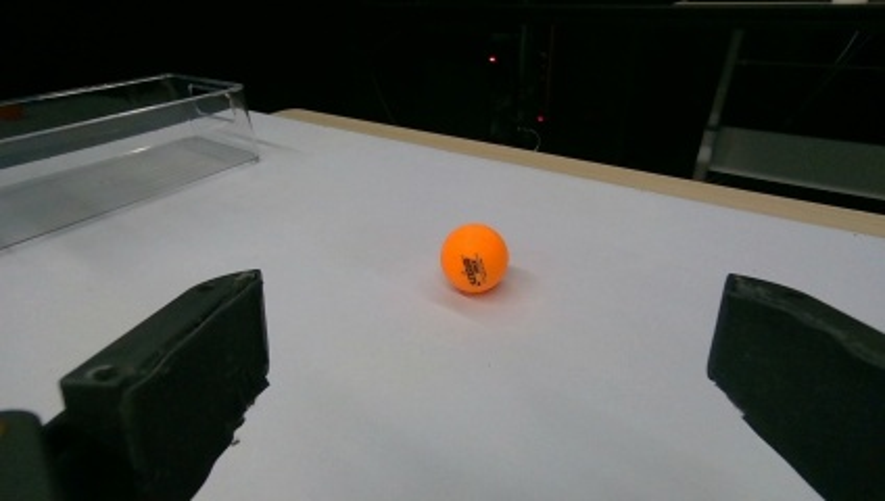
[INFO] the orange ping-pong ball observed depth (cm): 25.2
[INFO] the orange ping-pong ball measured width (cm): 3.8
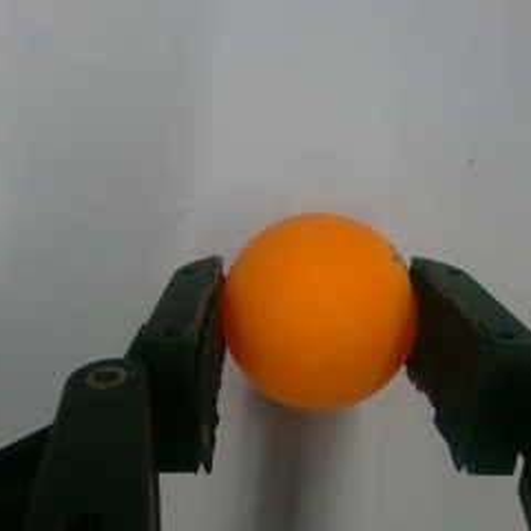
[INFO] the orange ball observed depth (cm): 7.6
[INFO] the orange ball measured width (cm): 3.4
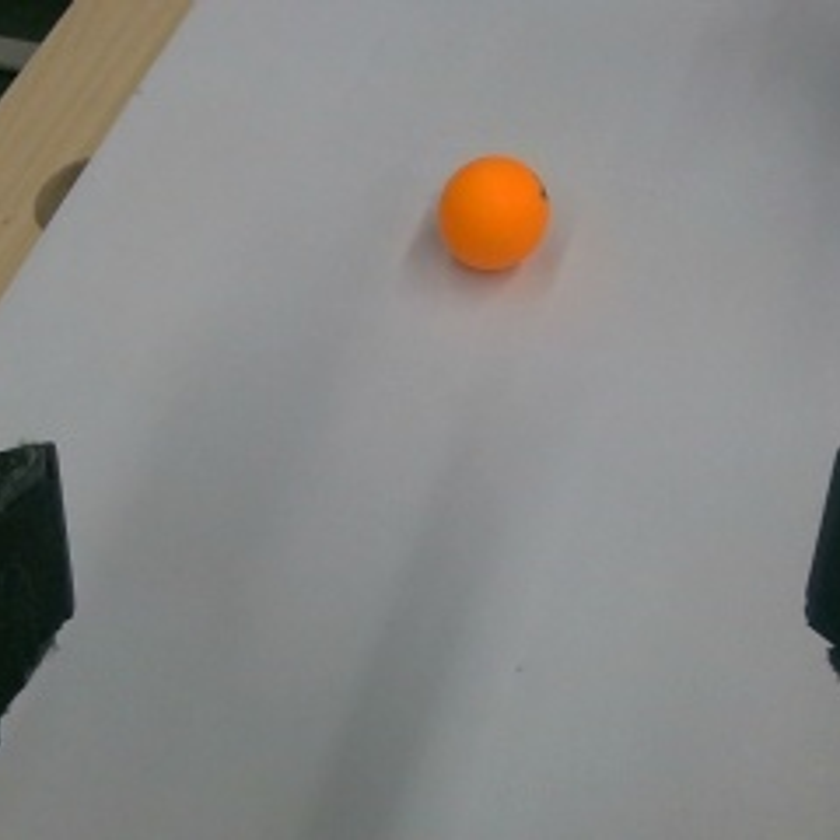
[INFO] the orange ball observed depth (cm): 26.5
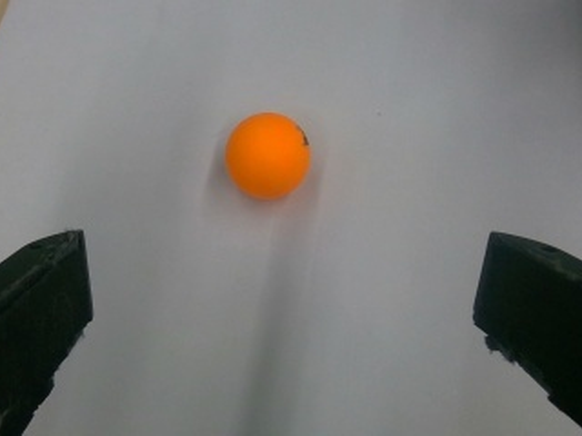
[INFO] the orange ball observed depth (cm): 17.5
